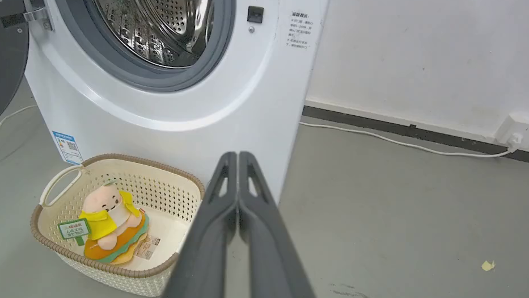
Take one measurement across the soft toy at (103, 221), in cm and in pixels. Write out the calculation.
Physical size ≈ 13.4 cm
Opposite edges: (82, 207), (136, 243)
Size in the image = √((136 - 82)² + (243 - 207)²) = 65 px
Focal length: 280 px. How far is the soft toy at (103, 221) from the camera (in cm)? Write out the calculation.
Depth = focal length · physical size / size in the image = 280 · 13.4 / 65 = 57.7 cm
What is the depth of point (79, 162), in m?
0.757
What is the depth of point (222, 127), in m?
0.527
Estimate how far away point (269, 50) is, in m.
0.423
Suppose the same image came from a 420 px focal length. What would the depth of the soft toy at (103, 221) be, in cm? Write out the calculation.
Depth = focal length · physical size / size in the image = 420 · 13.4 / 65 = 86.6 cm
